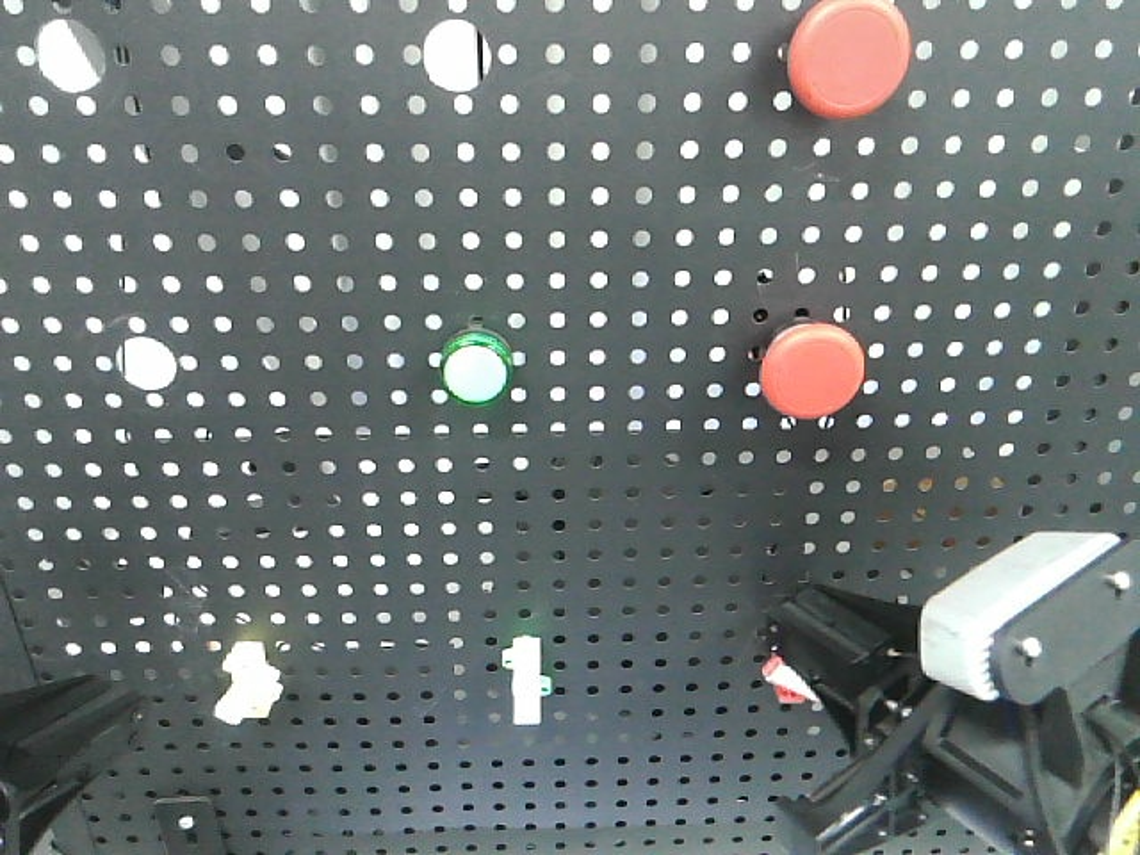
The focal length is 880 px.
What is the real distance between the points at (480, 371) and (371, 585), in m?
0.12
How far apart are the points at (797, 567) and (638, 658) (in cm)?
8.5
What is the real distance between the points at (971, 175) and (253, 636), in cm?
35.8
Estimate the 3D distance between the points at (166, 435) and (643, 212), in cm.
21.0
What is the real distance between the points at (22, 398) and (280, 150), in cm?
14.8
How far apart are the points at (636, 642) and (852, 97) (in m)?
0.25
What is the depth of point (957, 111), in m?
0.31
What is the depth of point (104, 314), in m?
0.33
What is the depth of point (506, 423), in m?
0.36
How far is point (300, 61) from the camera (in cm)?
29.4
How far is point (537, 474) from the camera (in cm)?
36.8
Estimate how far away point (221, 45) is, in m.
0.29
